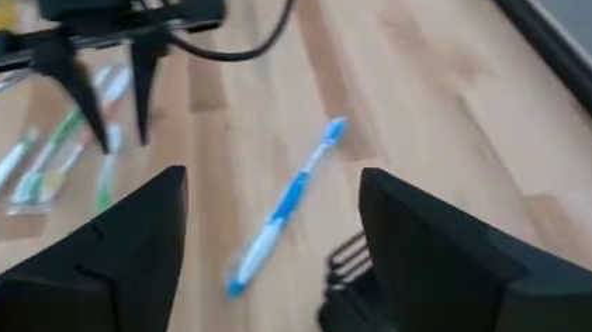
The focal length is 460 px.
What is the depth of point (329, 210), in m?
0.372
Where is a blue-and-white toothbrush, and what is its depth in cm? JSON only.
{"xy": [260, 248], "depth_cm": 34.8}
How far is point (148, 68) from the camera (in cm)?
32.0
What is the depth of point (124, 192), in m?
0.405
